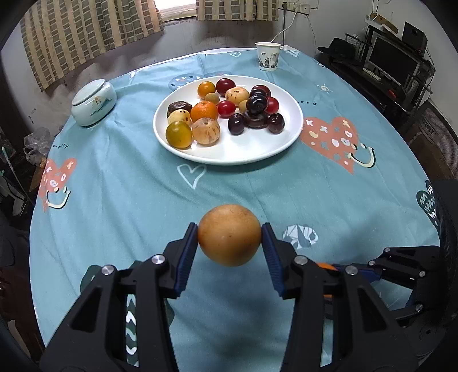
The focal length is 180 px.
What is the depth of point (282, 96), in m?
0.303
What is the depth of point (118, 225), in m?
0.200
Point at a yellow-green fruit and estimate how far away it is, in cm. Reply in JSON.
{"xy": [179, 133], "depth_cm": 23.0}
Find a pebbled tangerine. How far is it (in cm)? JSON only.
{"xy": [203, 111], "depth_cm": 25.8}
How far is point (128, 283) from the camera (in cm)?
6.4
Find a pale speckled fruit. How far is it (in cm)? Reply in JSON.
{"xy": [206, 131], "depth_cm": 23.6}
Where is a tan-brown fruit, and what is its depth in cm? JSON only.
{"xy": [230, 235], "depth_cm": 10.6}
